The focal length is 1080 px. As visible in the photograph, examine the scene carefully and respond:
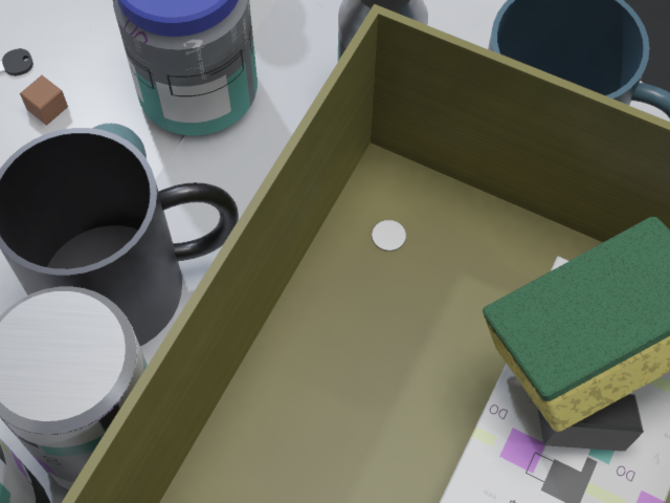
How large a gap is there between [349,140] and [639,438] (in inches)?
8.44

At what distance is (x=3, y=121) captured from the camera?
25.50 inches

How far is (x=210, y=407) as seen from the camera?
55.4 cm

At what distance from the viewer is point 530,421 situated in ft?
1.703

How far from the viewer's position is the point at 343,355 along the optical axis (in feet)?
1.888

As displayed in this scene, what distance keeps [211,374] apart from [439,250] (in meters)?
0.153

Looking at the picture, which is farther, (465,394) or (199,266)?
(199,266)

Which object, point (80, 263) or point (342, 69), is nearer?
point (342, 69)

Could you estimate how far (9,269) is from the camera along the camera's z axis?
1.977 ft

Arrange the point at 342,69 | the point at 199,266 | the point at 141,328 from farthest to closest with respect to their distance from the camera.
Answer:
the point at 199,266, the point at 141,328, the point at 342,69

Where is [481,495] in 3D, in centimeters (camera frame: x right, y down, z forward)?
(6.8, 11.3, 50.3)

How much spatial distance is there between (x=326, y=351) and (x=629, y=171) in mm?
182

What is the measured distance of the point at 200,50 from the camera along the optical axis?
56.7cm

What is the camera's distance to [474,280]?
596mm

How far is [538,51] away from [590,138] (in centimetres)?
10.7

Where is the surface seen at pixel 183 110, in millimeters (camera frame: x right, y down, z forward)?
(-86, -80, 612)

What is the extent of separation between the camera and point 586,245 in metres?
0.606

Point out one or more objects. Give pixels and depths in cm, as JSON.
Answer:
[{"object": "mug", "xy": [93, 217], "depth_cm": 59.8}, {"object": "sponge", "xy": [610, 322], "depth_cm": 47.3}, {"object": "key", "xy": [7, 65], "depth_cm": 66.2}, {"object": "can", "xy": [60, 374], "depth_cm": 44.4}]
